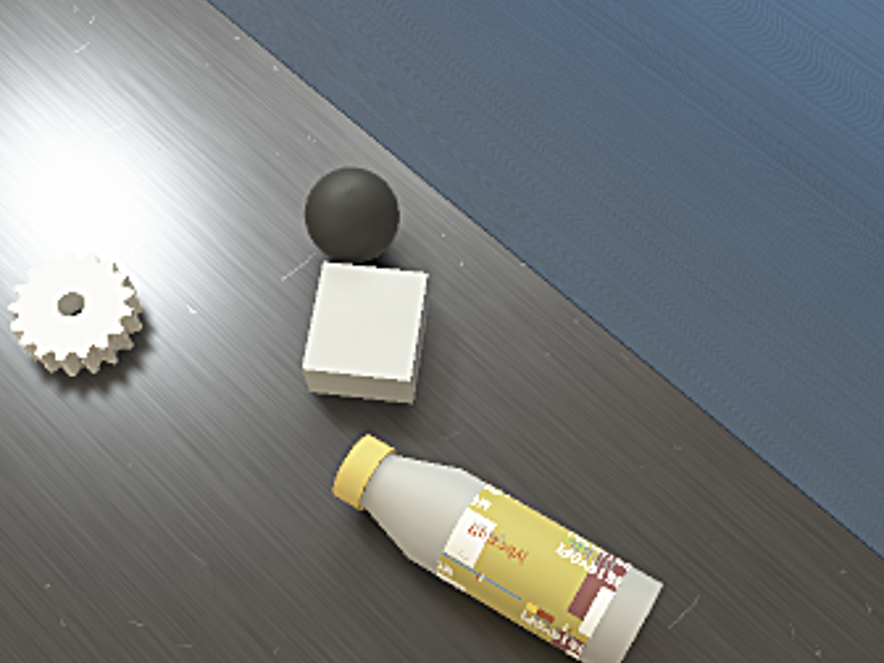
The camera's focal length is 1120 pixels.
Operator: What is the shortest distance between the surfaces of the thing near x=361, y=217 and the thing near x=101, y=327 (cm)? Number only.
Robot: 8.6
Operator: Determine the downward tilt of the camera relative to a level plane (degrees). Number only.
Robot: 63
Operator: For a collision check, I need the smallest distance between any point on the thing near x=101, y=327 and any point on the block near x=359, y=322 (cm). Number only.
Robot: 8.6
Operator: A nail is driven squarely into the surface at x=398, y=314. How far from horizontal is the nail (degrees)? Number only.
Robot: 90
